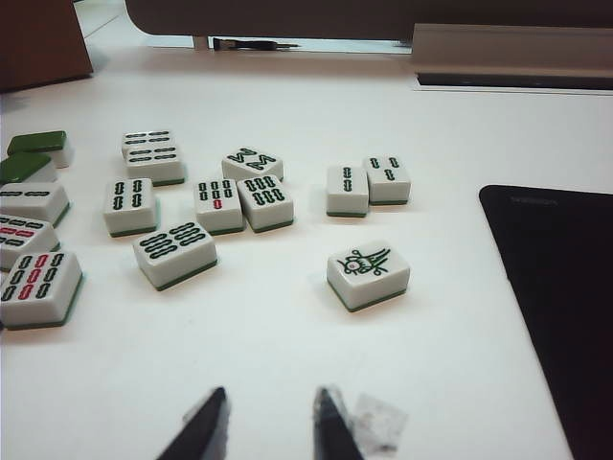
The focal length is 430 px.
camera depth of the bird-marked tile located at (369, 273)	262 mm
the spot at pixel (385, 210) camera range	353 mm
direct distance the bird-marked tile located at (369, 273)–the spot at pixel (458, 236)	103 mm
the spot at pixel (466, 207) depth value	359 mm
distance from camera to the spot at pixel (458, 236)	328 mm
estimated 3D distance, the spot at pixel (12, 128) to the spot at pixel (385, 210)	400 mm
